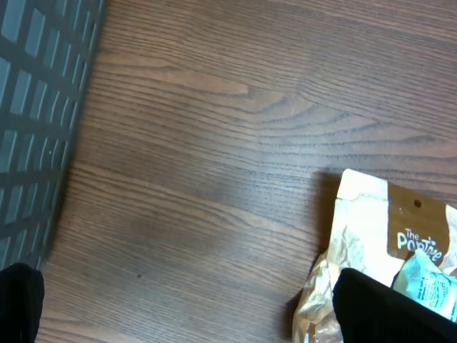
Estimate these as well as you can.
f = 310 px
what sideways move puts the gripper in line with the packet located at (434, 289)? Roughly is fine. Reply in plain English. Relative to the jaws, the side-to-side position of the packet located at (434, 289) is 8 in right.
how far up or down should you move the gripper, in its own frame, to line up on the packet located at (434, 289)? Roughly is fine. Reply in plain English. The gripper's vertical error to the packet located at (434, 289), expressed in its own frame, is 4 in down.
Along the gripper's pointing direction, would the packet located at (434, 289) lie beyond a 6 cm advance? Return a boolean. True
